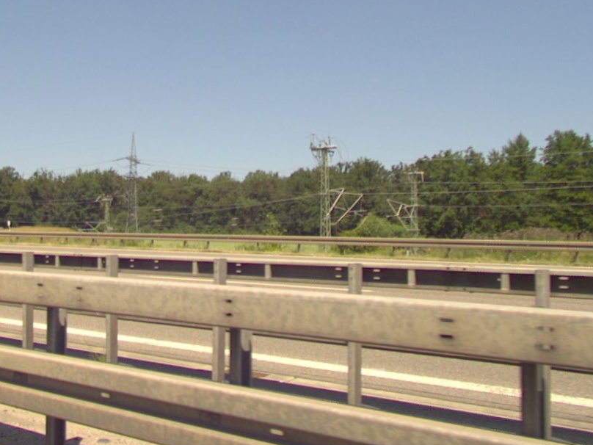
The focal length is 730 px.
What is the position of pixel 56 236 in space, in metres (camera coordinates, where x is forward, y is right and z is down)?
(37.49, -12.65, 0.71)

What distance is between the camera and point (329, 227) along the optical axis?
59.1 meters

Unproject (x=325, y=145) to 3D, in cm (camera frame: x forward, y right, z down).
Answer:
(5895, 218, -582)

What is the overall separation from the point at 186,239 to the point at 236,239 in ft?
8.96

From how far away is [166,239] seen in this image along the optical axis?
33.8 m

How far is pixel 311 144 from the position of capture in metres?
59.4

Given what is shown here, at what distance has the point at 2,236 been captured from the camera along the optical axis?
3959cm

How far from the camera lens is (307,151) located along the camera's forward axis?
5922cm

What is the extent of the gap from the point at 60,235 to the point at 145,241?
19.7 ft

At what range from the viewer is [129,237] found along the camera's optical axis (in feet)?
115

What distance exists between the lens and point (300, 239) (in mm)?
30296

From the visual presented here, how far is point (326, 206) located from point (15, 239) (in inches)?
1055

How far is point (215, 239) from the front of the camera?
3237 cm

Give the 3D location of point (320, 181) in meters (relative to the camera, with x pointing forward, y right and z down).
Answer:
(58.93, 1.79, -3.16)

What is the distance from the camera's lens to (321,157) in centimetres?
5917
